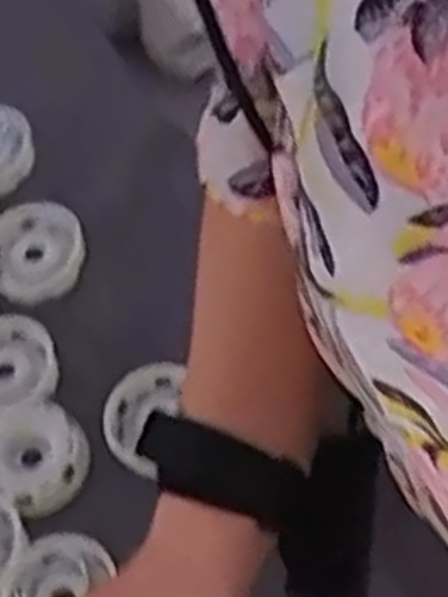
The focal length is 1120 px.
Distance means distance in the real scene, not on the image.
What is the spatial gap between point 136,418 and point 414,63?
382mm

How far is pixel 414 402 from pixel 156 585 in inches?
5.15

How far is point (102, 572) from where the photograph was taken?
565 mm

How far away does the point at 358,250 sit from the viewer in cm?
30.9

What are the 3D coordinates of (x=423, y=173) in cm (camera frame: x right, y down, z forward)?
(5.1, -3.2, 28.6)

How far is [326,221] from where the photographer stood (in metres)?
0.319

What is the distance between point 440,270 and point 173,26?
968mm

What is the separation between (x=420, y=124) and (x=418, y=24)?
0.025 m

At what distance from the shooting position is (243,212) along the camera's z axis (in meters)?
0.412

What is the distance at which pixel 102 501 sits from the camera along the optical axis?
0.696 metres

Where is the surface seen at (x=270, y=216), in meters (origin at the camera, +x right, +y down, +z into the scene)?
(0.017, -0.029, 0.406)

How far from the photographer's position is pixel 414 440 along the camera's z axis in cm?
31.9

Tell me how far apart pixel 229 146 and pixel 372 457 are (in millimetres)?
154

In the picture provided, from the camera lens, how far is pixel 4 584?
1.869 feet

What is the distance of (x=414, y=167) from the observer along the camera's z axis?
287mm

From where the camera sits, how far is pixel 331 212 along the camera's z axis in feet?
1.038

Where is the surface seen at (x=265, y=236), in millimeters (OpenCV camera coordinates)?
(15, -22, 410)
